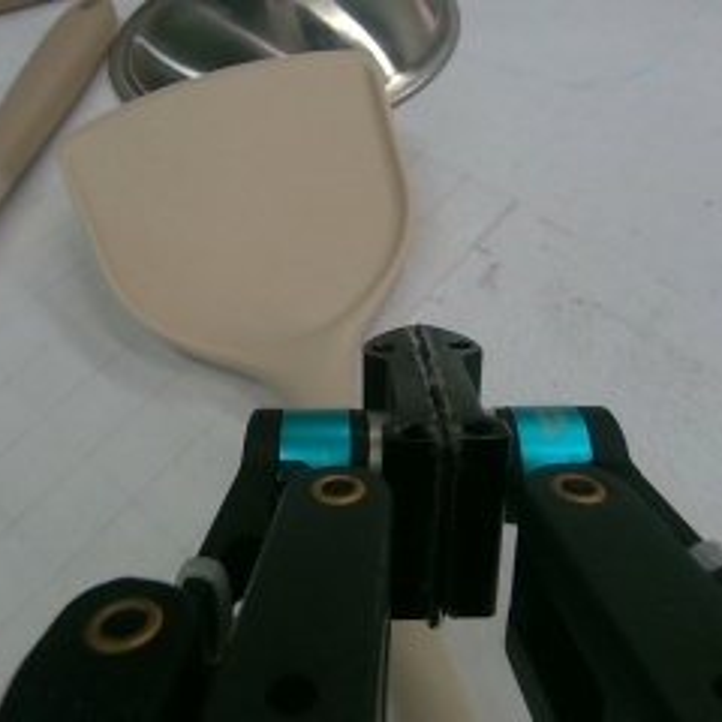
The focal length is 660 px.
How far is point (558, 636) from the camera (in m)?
0.06
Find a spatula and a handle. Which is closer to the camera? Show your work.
Spatula: at (236, 178), depth ≈ 19.3 cm
Handle: at (58, 70), depth ≈ 24.8 cm
Compare the depths: 19.3 < 24.8
Answer: spatula
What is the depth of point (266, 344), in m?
0.18
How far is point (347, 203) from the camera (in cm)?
19.2
